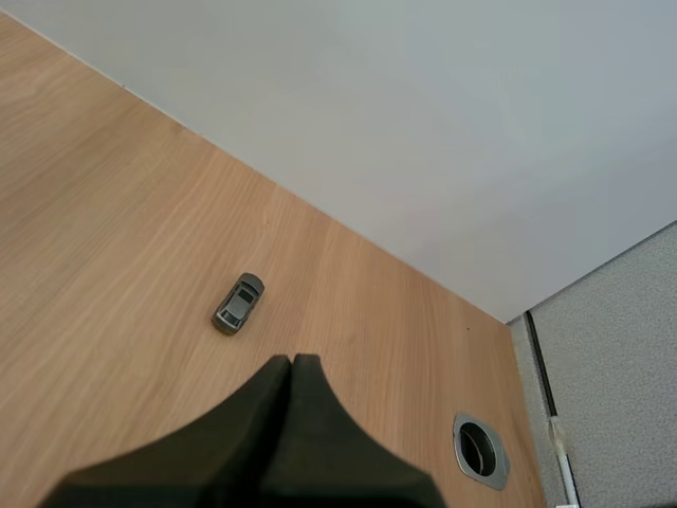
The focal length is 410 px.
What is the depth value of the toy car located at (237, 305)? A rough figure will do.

Around 0.35 m.

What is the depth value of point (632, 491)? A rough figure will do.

Around 0.39 m.

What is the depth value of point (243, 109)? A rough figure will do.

Around 0.45 m.

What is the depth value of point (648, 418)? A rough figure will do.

Around 0.41 m.

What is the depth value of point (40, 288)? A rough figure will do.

Around 0.29 m.

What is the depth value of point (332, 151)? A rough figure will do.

Around 0.47 m.

